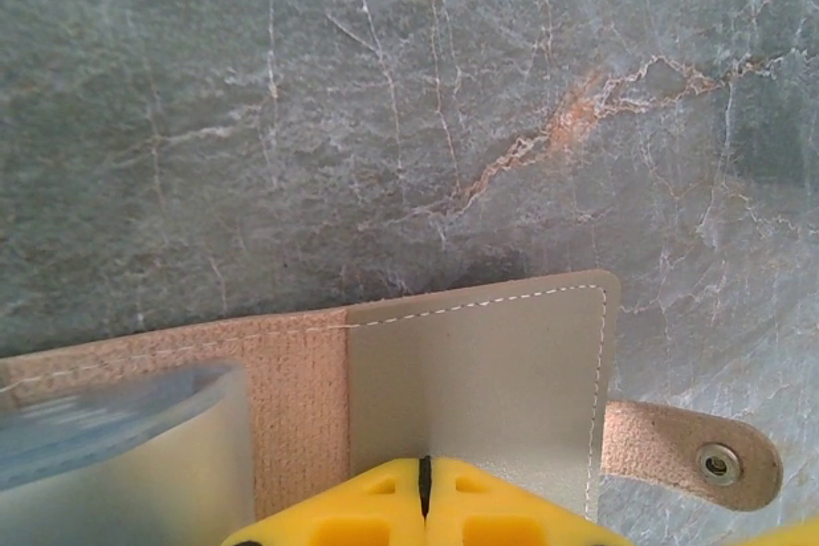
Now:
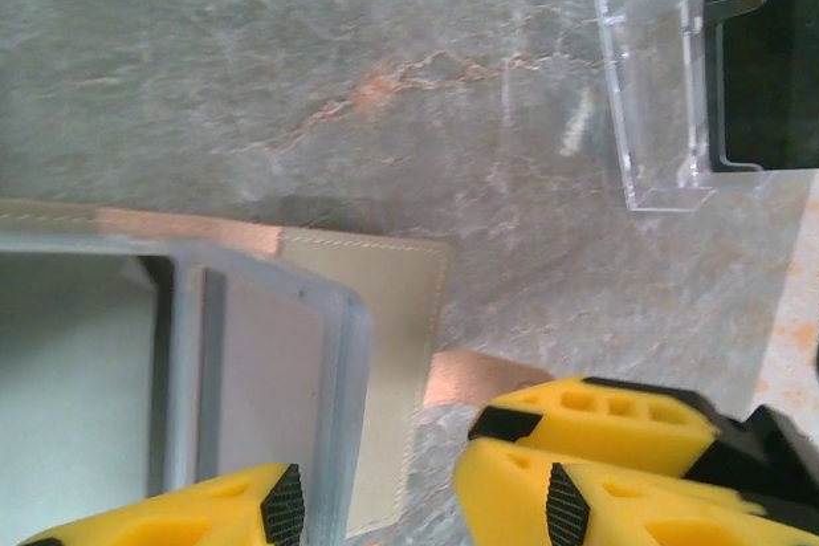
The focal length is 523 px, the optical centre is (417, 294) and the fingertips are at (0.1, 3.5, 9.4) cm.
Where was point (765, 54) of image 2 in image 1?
out of view
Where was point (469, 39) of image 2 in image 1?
[695, 37]
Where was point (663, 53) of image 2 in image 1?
out of view
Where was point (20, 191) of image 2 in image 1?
[78, 317]
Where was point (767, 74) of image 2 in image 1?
out of view
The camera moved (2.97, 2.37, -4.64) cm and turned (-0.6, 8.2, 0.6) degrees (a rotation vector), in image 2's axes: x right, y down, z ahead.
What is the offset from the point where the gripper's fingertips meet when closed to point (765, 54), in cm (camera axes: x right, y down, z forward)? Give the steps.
In image 1: out of view, so can't triangulate
Estimated depth ≈ 22.6 cm
Right of the camera ≈ 15.2 cm
Down from the camera ≈ -10.5 cm
From the fingertips = (right, down, depth) - fingertips = (15.2, -10.5, 22.6) - (0.1, 3.5, 9.4) = (15.1, -14.0, 13.2) cm
Between the fingers? no
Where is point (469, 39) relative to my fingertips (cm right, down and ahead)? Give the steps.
In image 1: (695, 37)
Lens distortion: small
With the camera's turn undone = (695, 37) rotated by (0.6, -8.2, -0.6) degrees = (604, 44)
Disparity in x = 604 - 469 = 135 px
Pixels from centre = 604 - 417 = 187 px
Depth = (focal length * move right - pixels from centre * move ahead) / disparity = (523 * 2.97 - 187 * (-4.64)) / 135 = (1553.31 - (-867.68)) / 135 = 2420.99 / 135 = 17.9 cm
Right of the camera = (x - centre x) * depth / focal length = (469 - 417) * 17.9 / 523 = 1.8 cm
Down from the camera = (y - centre y) * depth / focal length = (39 - 294) * 17.9 / 523 = -8.7 cm
From the fingertips = (right, down, depth) - fingertips = (1.8, -8.7, 17.9) - (0.1, 3.5, 9.4) = (1.7, -12.2, 8.5) cm
Between the fingers? no
